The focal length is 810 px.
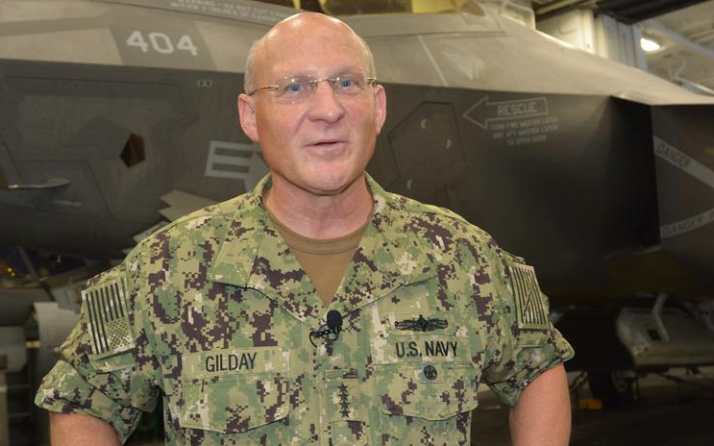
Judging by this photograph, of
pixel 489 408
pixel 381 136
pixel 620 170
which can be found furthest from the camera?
pixel 489 408

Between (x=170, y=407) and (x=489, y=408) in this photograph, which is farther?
(x=489, y=408)

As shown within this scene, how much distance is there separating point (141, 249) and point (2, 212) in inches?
61.9

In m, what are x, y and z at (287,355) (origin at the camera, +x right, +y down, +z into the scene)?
(-0.14, 0.27, 1.66)

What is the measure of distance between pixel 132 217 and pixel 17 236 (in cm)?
45

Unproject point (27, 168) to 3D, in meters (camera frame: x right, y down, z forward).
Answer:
(-1.23, -0.20, 3.03)

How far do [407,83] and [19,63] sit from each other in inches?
69.3

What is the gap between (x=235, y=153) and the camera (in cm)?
341

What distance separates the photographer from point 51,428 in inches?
67.4

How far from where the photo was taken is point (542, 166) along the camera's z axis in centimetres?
451

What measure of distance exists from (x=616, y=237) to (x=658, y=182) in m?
0.47

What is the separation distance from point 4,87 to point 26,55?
0.15 m

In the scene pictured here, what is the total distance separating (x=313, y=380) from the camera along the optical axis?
1665 millimetres

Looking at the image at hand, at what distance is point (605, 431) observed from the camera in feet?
26.6

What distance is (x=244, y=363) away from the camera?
5.44ft

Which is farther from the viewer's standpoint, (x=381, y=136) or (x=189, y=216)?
(x=381, y=136)

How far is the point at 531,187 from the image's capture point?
14.8 ft

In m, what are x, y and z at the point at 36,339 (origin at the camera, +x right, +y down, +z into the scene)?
(-3.99, 1.46, 10.11)

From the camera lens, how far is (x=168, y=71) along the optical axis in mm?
3289

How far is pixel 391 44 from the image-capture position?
4035 millimetres

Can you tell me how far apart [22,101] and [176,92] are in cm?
59

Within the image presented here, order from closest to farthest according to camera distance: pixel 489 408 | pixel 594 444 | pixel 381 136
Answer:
pixel 381 136 < pixel 594 444 < pixel 489 408

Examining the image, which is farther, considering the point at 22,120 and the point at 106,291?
the point at 22,120
